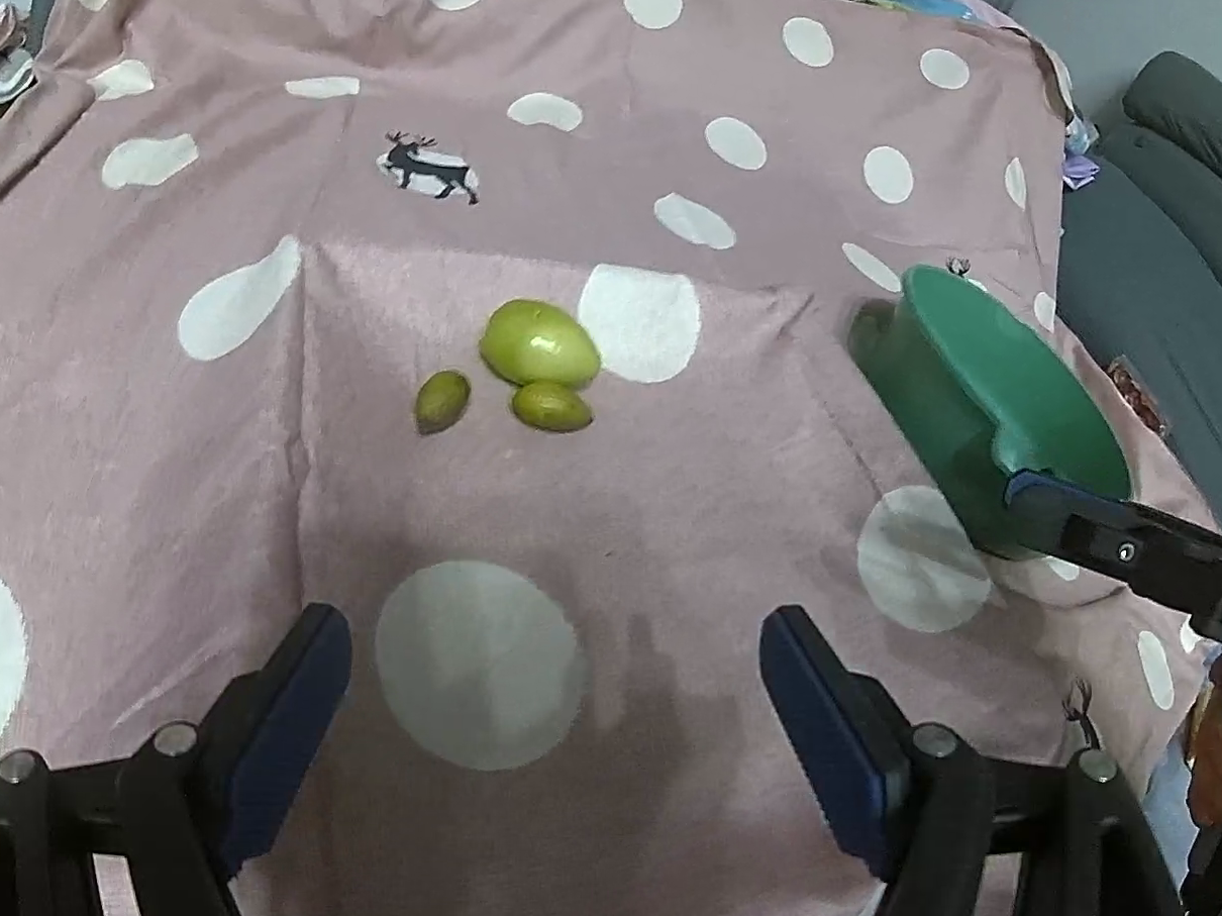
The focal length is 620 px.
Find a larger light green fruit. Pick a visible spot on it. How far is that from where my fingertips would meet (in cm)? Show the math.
Where the fingertips would meet: pixel (561, 611), depth: about 13.1 cm
Larger light green fruit: pixel (529, 343), depth: about 24.7 cm
Ahead = object depth - fingertip depth = 24.7 - 13.1 = 11.6 cm
Right of the fingertips: about -1.3 cm
Down from the fingertips: about -7.8 cm
Straight-line distance = sqrt(ahead^2 + right^2 + down^2) = sqrt(11.6^2 + (-1.3)^2 + (-7.8)^2) = 14.0 cm
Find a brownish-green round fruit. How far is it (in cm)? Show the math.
Position in the image: (551, 407)
Edges: (511, 406), (588, 406)
Size in pixels = 588 - 511 = 77 px
Actual size: about 3.1 cm
Depth = focal length * actual size / size in pixels = 620 * 3.1 / 77 = 25.0 cm
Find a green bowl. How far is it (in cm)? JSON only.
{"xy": [984, 403], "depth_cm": 24.2}
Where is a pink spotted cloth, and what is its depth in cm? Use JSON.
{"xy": [81, 412], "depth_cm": 18.3}
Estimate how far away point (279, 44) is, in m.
0.420
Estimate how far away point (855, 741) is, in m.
0.072
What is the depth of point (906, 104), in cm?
57.5
